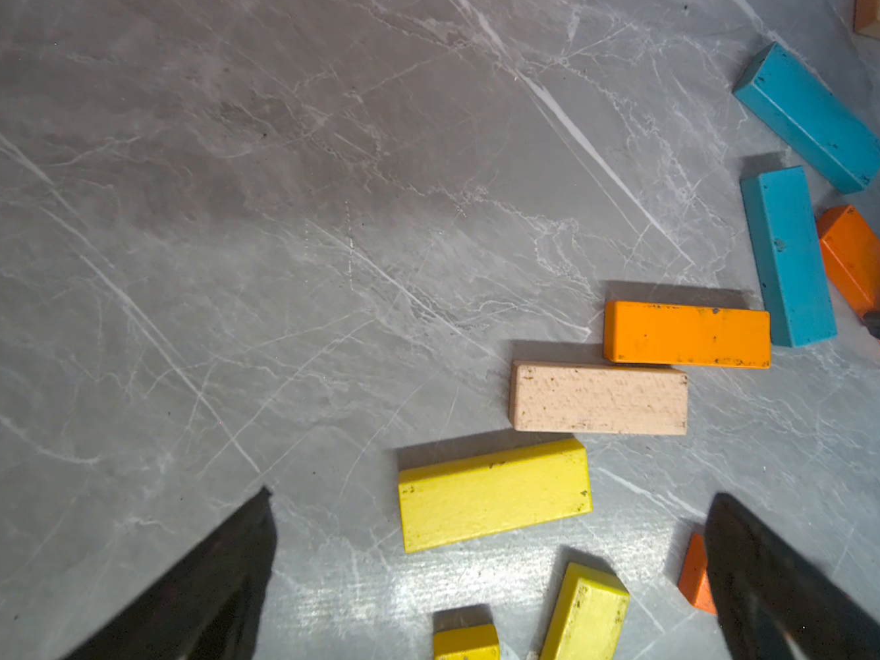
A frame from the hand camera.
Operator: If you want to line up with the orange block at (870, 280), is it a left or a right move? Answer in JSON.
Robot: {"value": "right"}
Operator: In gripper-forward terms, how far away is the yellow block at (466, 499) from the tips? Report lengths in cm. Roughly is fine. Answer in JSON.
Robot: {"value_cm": 7}
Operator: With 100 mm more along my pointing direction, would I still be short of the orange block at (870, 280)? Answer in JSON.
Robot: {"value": true}
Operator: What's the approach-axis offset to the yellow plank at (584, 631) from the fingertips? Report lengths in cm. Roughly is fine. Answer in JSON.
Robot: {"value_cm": 5}
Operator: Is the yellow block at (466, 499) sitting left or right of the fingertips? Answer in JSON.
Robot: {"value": "left"}
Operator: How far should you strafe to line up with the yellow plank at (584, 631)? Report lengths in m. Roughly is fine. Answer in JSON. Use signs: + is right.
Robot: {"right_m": 0.04}
